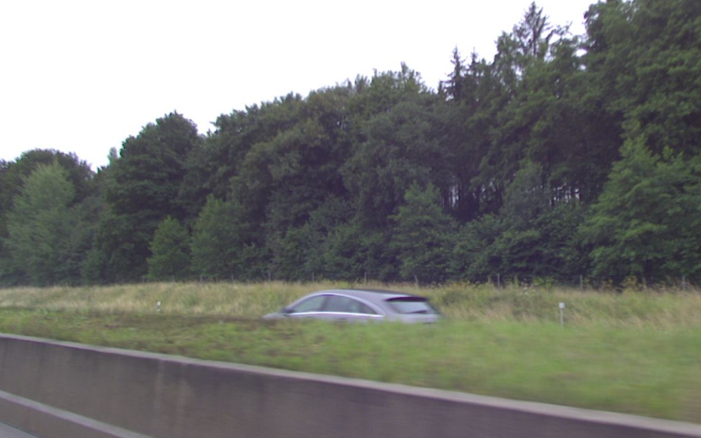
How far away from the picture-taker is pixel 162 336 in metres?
8.08

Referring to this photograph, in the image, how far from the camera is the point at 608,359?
3.78 metres

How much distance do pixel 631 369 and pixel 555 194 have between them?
151ft

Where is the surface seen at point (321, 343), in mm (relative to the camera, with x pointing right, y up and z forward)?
(-282, -1208, 6457)

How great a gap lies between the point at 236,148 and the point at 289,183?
1511cm

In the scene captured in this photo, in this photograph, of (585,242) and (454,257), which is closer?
(585,242)

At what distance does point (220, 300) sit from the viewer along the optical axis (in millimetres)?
49243

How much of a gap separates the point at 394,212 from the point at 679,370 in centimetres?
4995

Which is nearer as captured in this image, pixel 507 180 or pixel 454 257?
pixel 454 257

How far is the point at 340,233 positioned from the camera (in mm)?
57473

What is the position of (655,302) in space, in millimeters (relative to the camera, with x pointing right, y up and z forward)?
(12533, -3267, 25236)

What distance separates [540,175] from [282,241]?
28.5 metres

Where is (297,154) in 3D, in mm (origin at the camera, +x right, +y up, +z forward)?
(-5242, 6324, 68415)

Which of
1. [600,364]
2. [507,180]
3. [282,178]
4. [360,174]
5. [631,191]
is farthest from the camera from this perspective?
[282,178]

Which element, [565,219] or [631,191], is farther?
[565,219]

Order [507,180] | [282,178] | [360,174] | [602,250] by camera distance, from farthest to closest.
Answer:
1. [282,178]
2. [360,174]
3. [507,180]
4. [602,250]

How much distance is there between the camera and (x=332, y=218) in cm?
6387

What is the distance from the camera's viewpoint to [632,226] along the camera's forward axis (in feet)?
111

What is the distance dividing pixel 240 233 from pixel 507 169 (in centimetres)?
3559

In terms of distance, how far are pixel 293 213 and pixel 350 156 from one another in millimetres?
8389

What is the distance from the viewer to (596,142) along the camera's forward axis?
5560 centimetres

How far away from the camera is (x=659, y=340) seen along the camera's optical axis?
15.0ft

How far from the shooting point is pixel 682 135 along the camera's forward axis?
120ft
